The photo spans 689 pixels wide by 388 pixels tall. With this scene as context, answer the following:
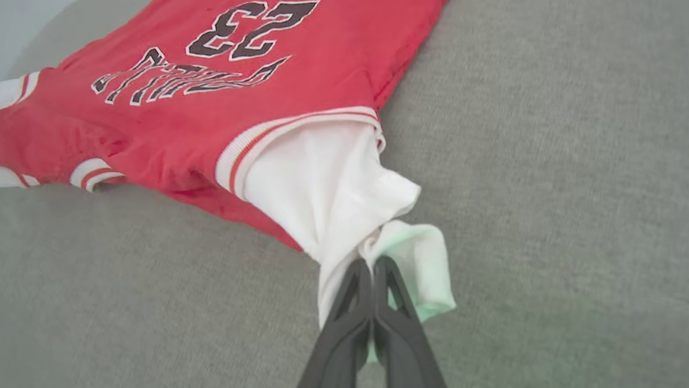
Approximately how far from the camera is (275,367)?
175mm

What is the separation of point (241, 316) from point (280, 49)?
18.4 centimetres

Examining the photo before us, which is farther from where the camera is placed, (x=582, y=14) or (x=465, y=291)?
(x=582, y=14)

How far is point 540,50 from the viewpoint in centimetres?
20.8

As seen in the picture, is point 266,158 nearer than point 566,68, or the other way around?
point 266,158

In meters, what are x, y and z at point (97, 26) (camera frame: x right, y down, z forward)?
(-0.303, -0.205, 0.425)

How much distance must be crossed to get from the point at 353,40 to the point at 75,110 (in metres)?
0.21

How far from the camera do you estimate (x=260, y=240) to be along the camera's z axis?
206 mm

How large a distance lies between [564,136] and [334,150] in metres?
0.13

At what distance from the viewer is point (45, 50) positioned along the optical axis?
0.46 meters

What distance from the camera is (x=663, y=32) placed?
0.19 m

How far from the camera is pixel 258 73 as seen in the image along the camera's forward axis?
0.771 feet

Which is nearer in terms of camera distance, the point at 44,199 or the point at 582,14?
the point at 582,14

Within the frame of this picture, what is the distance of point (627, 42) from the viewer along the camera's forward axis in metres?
0.20

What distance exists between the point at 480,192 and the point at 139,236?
0.750 ft

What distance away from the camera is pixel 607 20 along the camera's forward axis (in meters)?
0.21

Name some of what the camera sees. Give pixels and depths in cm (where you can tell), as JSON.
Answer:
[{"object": "bunched white sleeve", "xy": [338, 197], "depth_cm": 12.7}, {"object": "garment", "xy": [216, 82]}]

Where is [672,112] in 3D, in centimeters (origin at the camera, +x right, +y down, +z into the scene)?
(17.6, -4.4, 16.7)
